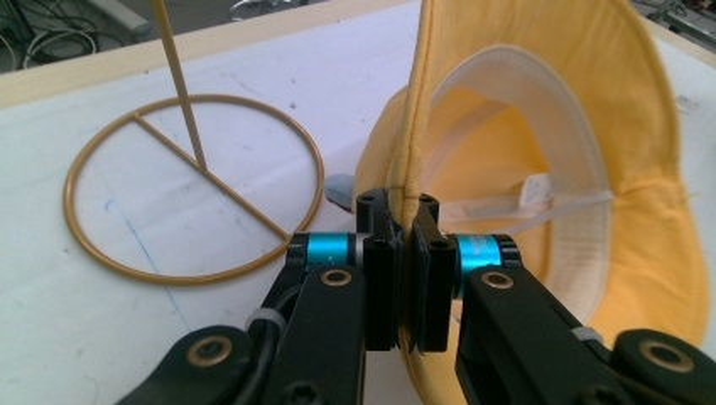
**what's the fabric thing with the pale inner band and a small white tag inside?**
It's a hat.

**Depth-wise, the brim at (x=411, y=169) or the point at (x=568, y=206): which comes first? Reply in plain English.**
In the comparison between the brim at (x=411, y=169) and the point at (x=568, y=206), the closer to the camera is the brim.

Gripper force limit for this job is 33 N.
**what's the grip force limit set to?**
33 N

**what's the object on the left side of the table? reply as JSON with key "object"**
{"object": "round wire stand"}

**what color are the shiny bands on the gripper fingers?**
They're bright blue.

